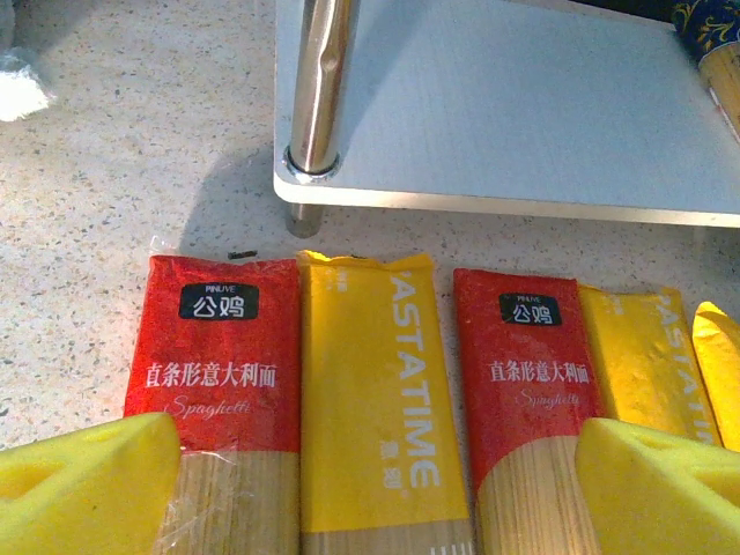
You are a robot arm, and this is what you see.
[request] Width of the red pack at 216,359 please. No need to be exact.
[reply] 3 inches
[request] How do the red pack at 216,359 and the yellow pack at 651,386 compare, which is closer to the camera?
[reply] the red pack
